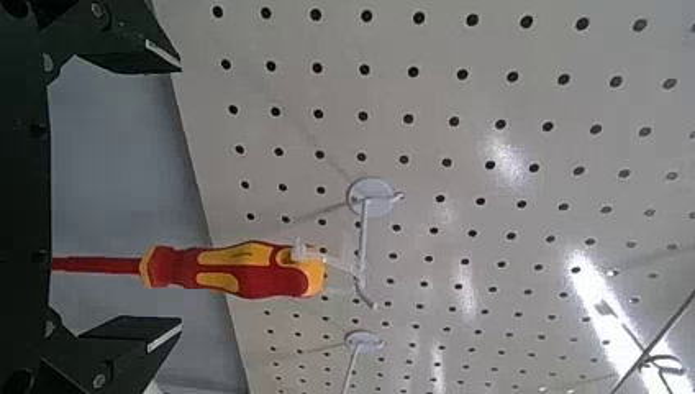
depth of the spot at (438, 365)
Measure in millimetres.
369 millimeters.

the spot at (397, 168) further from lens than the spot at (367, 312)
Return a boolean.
False

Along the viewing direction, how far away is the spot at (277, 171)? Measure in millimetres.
Around 259 millimeters.

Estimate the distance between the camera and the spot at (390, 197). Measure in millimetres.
That's 258 millimeters.

